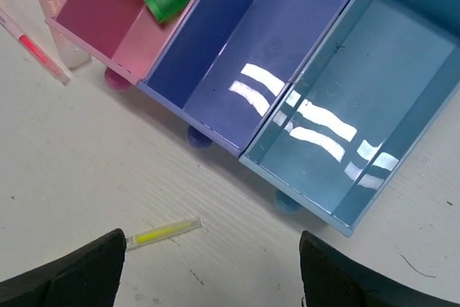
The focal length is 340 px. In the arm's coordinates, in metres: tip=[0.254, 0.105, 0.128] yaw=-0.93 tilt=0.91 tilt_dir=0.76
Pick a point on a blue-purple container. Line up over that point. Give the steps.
Blue-purple container: pixel (234, 65)
Spot straight below the gripper: (240, 223)
Offset right in the image: about -0.005 m
Offset up in the image: about 0.121 m
Image right, in the arm's axes = (cos(yaw), sin(yaw)) = (cos(-0.93), sin(-0.93)) = (0.598, -0.802)
Image up, in the arm's axes = (-sin(yaw), cos(yaw)) = (0.802, 0.598)
Move = offset right * image right + offset up * image up = -0.005 * (0.598, -0.802) + 0.121 * (0.802, 0.598) = (0.094, 0.076) m
Target = tip + move = (0.254, 0.105) + (0.094, 0.076) = (0.348, 0.181) m
Distance to move = sqrt(0.094^2 + 0.076^2) = 0.121 m
Lined up before the move (within 0.02 m)? 0.121 >= 0.02, so no
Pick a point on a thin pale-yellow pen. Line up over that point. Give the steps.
Thin pale-yellow pen: pixel (163, 234)
Spot straight below the gripper: (240, 223)
Offset right in the image: about -0.063 m
Offset up in the image: about -0.011 m
Image right, in the arm's axes = (cos(yaw), sin(yaw)) = (cos(-0.93), sin(-0.93)) = (0.598, -0.802)
Image up, in the arm's axes = (-sin(yaw), cos(yaw)) = (0.802, 0.598)
Move = offset right * image right + offset up * image up = -0.063 * (0.598, -0.802) + (-0.011) * (0.802, 0.598) = (-0.046, 0.044) m
Target = tip + move = (0.254, 0.105) + (-0.046, 0.044) = (0.208, 0.149) m
Distance to move = sqrt((-0.046)^2 + 0.044^2) = 0.064 m
Lined up before the move (within 0.02 m)? 0.064 >= 0.02, so no
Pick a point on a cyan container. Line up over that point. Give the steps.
Cyan container: pixel (381, 101)
Spot straight below the gripper: (240, 223)
Offset right in the image: about 0.103 m
Offset up in the image: about 0.089 m
Image right, in the arm's axes = (cos(yaw), sin(yaw)) = (cos(-0.93), sin(-0.93)) = (0.598, -0.802)
Image up, in the arm's axes = (-sin(yaw), cos(yaw)) = (0.802, 0.598)
Move = offset right * image right + offset up * image up = 0.103 * (0.598, -0.802) + 0.089 * (0.802, 0.598) = (0.133, -0.029) m
Target = tip + move = (0.254, 0.105) + (0.133, -0.029) = (0.387, 0.076) m
Distance to move = sqrt(0.133^2 + (-0.029)^2) = 0.136 m
Lined up before the move (within 0.02 m)? 0.136 >= 0.02, so no
